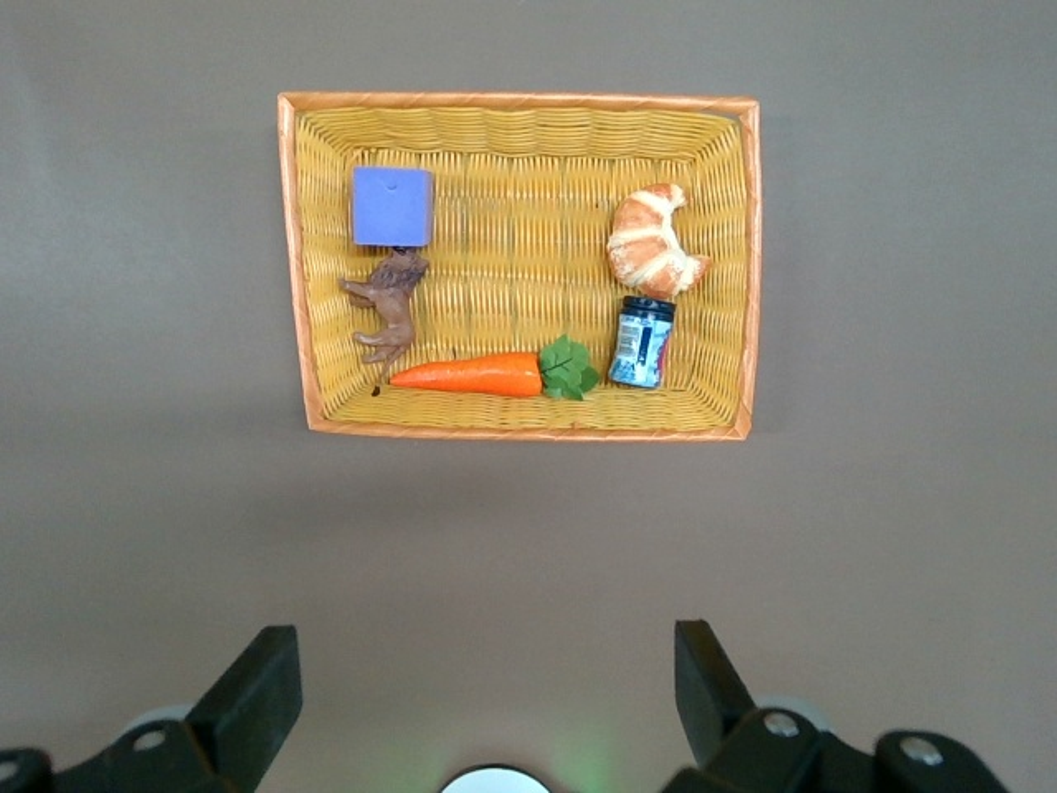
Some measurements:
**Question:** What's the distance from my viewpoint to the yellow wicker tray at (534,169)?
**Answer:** That's 57.7 cm.

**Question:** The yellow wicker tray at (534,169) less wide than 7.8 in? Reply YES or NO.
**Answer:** NO

